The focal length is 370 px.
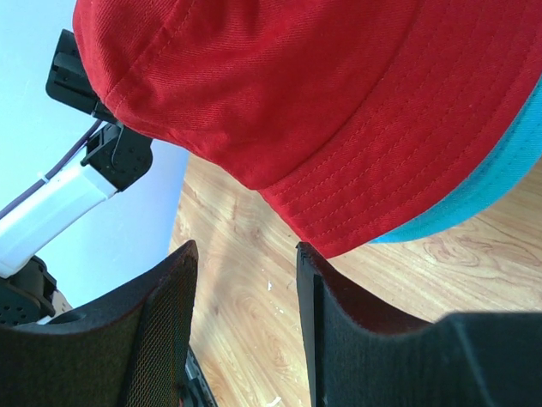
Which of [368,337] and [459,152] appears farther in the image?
[459,152]

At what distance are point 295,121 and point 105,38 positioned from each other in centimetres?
7.5

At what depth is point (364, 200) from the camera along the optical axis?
0.159 m

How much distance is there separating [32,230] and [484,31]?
18.97 inches

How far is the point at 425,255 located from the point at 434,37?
202 mm

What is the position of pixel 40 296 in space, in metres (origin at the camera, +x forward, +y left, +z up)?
(0.481, 0.307, -0.124)

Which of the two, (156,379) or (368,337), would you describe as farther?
(156,379)

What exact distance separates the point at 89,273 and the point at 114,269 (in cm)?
5.7

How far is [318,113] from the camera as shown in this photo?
0.146 m

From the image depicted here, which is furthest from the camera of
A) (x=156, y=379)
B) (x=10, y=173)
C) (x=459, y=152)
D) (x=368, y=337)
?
(x=10, y=173)

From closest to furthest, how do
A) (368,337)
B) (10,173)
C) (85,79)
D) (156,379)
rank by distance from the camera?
(368,337) < (156,379) < (85,79) < (10,173)

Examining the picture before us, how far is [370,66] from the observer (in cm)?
13.5

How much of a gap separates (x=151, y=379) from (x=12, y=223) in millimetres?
436

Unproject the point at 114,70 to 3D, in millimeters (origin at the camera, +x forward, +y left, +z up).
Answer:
(134, 58, 49)

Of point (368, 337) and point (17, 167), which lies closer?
point (368, 337)

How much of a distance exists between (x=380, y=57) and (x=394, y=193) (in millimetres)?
53

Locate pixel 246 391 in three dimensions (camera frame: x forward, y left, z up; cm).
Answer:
(49.6, 3.3, -25.3)

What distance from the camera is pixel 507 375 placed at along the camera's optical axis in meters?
0.031

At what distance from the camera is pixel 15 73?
711 millimetres

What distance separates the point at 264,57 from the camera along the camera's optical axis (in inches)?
4.96

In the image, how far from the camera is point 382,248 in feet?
1.091

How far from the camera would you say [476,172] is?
14.1 cm

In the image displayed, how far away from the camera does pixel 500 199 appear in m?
0.251
